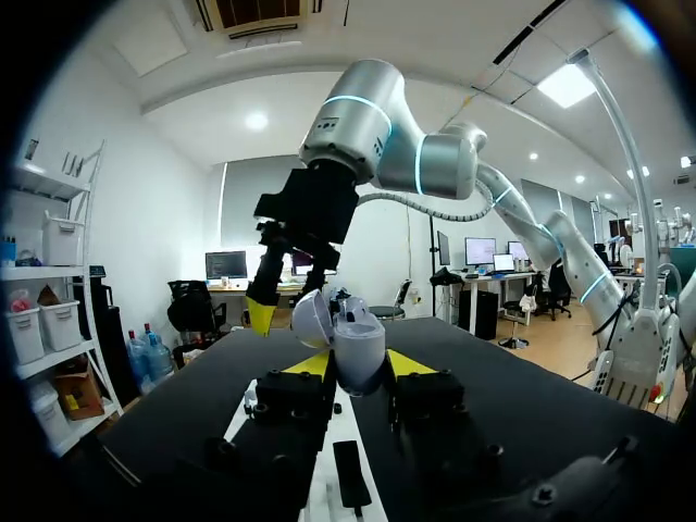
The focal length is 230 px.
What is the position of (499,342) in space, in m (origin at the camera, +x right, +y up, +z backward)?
(1.496, -0.812, -2.006)

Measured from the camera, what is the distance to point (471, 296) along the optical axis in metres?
2.262

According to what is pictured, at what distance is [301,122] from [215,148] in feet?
3.952

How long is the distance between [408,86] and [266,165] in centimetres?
213.0

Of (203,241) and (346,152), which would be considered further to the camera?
(203,241)

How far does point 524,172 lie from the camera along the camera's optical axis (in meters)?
2.943

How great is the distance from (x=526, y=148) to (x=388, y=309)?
2.863 m

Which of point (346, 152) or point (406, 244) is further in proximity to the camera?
point (406, 244)

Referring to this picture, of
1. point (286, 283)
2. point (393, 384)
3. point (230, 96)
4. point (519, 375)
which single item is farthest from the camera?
point (286, 283)

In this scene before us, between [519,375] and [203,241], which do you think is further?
[203,241]

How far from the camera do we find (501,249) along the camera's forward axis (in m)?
3.139

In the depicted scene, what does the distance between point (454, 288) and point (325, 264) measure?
274.3cm

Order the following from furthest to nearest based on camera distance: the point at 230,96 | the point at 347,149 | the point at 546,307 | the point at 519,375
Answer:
1. the point at 546,307
2. the point at 230,96
3. the point at 519,375
4. the point at 347,149

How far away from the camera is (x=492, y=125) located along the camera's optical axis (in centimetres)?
190.2

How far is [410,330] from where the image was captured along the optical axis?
619mm

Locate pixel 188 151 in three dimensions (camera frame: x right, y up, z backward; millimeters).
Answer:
(-2163, 1449, -2043)

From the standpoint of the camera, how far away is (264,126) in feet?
6.600

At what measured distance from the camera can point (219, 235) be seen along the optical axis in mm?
2671

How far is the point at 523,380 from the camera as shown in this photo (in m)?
0.263

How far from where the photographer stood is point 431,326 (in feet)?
2.088

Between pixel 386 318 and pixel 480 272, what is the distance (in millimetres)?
1526

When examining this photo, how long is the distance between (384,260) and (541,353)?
2165 mm

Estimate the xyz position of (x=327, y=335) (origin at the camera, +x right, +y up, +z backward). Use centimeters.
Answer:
(-1.6, -3.5, -11.1)
